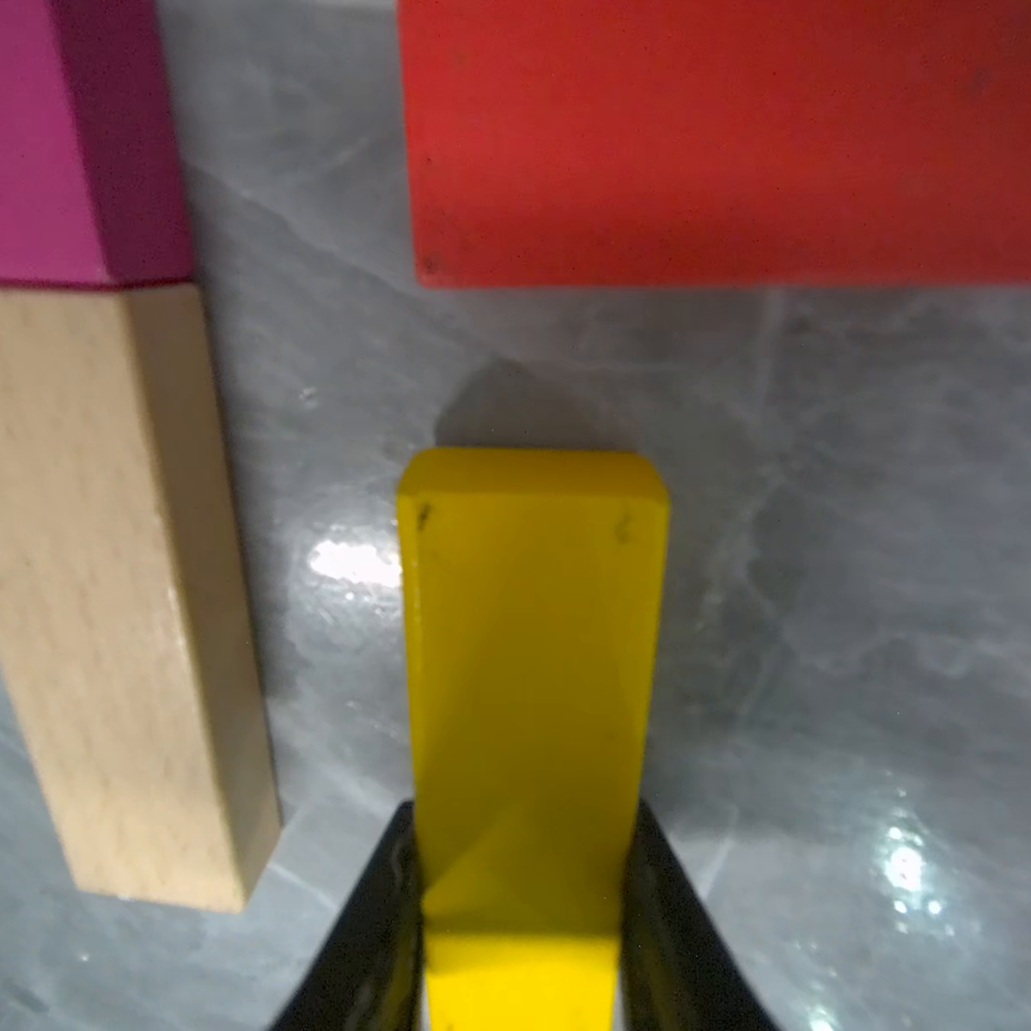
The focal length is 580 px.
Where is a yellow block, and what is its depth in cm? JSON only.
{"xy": [528, 964], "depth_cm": 8.5}
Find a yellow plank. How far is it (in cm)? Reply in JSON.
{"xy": [59, 384], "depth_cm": 6.5}
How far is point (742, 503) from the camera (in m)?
0.076
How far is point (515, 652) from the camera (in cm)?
6.8
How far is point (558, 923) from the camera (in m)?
0.082
